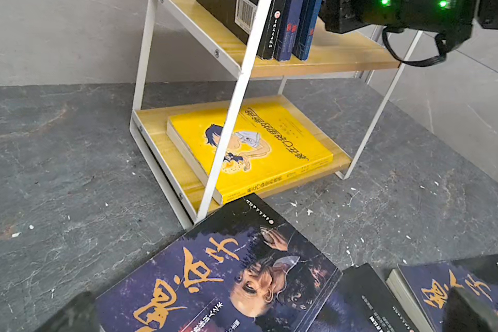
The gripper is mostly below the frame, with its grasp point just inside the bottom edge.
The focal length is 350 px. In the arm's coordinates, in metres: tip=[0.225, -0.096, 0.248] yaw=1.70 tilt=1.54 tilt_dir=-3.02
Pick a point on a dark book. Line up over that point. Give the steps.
Dark book: at (208, 316)
Spot straight below the gripper: below the image
Gap right in the image ≈ -0.001 m
Gap up in the image ≈ 0.132 m
Image right, in the arm's axes = (cos(yaw), sin(yaw)) = (cos(1.70), sin(1.70)) = (-0.129, 0.992)
Image up, in the arm's axes = (-sin(yaw), cos(yaw)) = (-0.992, -0.129)
Move = gap right × image right + gap up × image up = -0.001 × (-0.129, 0.992) + 0.132 × (-0.992, -0.129) = (-0.131, -0.018) m
Goal = tip + move = (0.225, -0.096) + (-0.131, -0.018) = (0.094, -0.114) m
Length of the move = √((-0.131)² + (-0.018)²) = 0.132 m
Lined up to begin with (within 0.02 m)? 0.132 ≥ 0.02, so no
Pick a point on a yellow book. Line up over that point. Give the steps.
Yellow book: at (274, 150)
Spot straight below the gripper: below the image
Gap right in the image ≈ 0.052 m
Gap up in the image ≈ 0.356 m
Image right, in the arm's axes = (cos(yaw), sin(yaw)) = (cos(1.70), sin(1.70)) = (-0.129, 0.992)
Image up, in the arm's axes = (-sin(yaw), cos(yaw)) = (-0.992, -0.129)
Move = gap right × image right + gap up × image up = 0.052 × (-0.129, 0.992) + 0.356 × (-0.992, -0.129) = (-0.360, 0.006) m
Goal = tip + move = (0.225, -0.096) + (-0.360, 0.006) = (-0.135, -0.090) m
Length of the move = √((-0.360)² + 0.006²) = 0.360 m
Lined up to begin with (within 0.02 m)? 0.360 ≥ 0.02, so no
